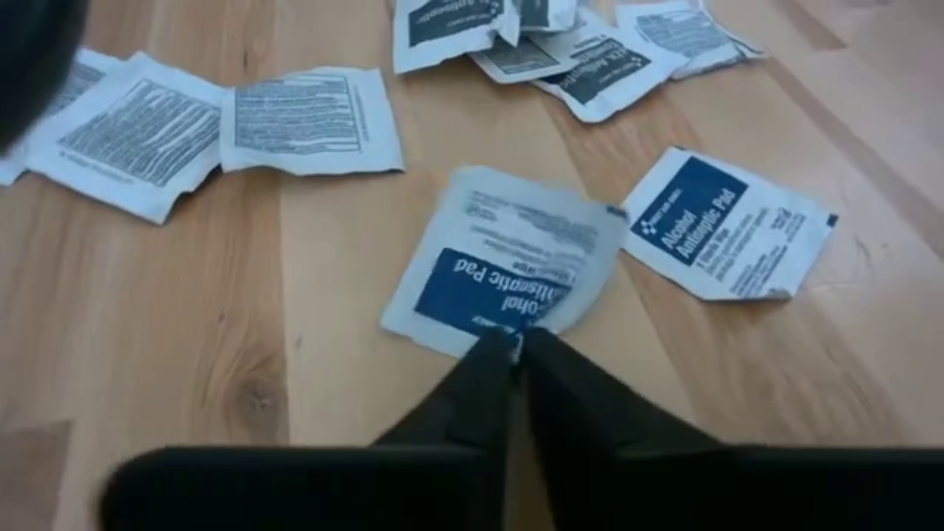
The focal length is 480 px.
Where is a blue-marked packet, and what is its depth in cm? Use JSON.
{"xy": [509, 270], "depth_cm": 10.5}
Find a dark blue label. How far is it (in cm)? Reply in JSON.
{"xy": [477, 297], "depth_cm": 10.2}
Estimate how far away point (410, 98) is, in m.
0.130
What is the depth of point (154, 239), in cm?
10.4
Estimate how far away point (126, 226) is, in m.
0.105
